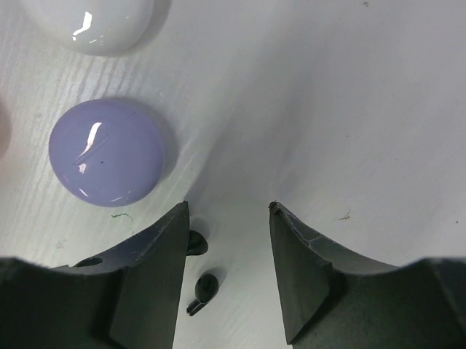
**If the fingers spread to 3 cm, is the lilac round case at (105, 145) narrow enough for them?**
No

**In the image, is the black earbud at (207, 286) down or up with respect to the lilac round case at (105, 145)?**
Down

**hey, in this photo is the lilac round case at (105, 145) on the left or right side of the black earbud?**
Left

